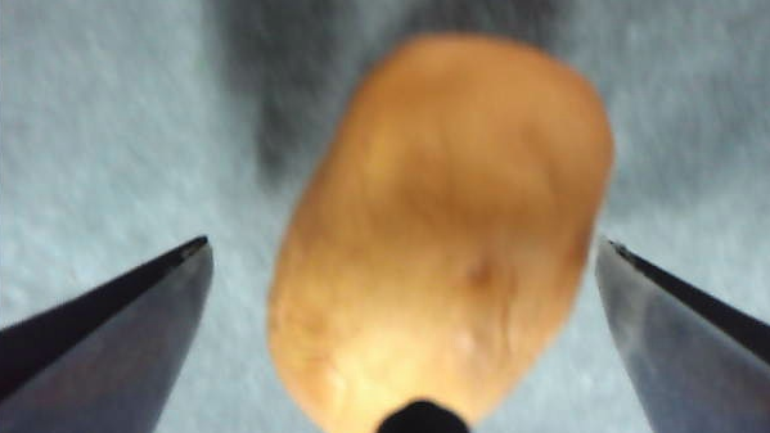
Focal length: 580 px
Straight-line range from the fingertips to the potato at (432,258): 38 millimeters.
